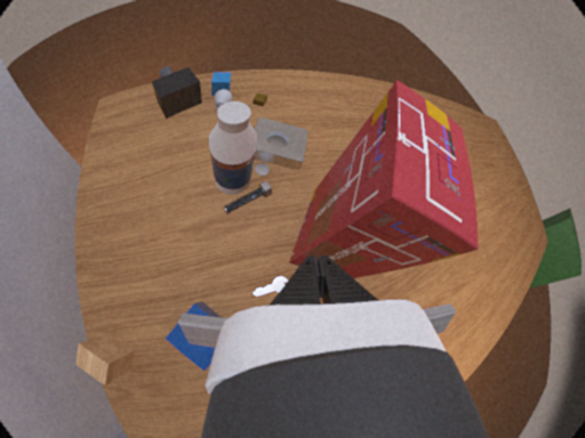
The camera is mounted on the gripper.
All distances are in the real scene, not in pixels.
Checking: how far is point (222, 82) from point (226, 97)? 1.4 inches
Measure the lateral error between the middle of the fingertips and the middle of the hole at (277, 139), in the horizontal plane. 7.6 inches
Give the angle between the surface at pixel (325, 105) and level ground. 0°
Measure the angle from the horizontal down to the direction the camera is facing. 67°
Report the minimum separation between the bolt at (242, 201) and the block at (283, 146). 1.5 inches
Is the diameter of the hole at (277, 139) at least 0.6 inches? yes
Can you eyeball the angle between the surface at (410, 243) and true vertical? 0°
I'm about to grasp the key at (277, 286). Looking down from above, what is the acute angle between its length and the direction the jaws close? 28°
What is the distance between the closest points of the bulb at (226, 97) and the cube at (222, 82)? 0.4 inches
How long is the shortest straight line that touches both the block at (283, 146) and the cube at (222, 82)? 3.6 inches
